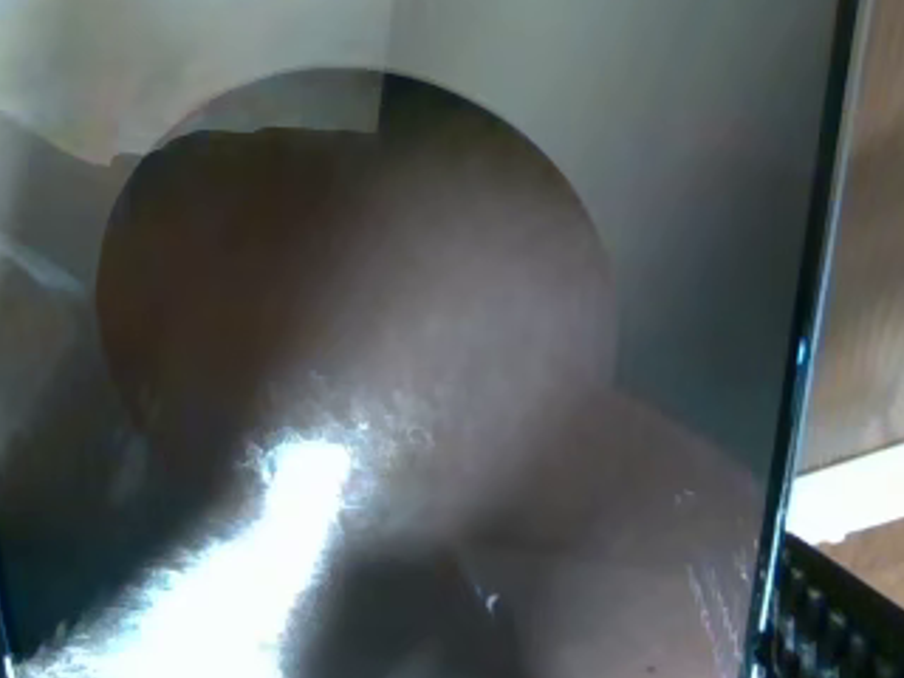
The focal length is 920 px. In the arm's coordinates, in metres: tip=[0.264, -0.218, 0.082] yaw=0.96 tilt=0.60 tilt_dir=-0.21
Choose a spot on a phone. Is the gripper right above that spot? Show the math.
Phone: pixel (368, 26)
Going straight down, the gripper lands at: (388, 582)
Error right in the image ~ 0.006 m (measured parallel to the ground, though from here the point appears left of the landing spot)
Error up in the image ~ 0.048 m
Image right, in the arm's axes = (cos(yaw), sin(yaw)) = (cos(0.96), sin(0.96)) = (0.574, 0.819)
Image up, in the arm's axes = (-sin(yaw), cos(yaw)) = (-0.819, 0.574)
Move = error right * image right + error up * image up = 0.006 * (0.574, 0.819) + 0.048 * (-0.819, 0.574) = (-0.036, 0.032) m
Goal = tip + move = (0.264, -0.218) + (-0.036, 0.032) = (0.228, -0.186) m
Length of the move = sqrt((-0.036)**2 + 0.032**2) = 0.048 m
Lined up (within 0.02 m)? 0.048 >= 0.02, so no
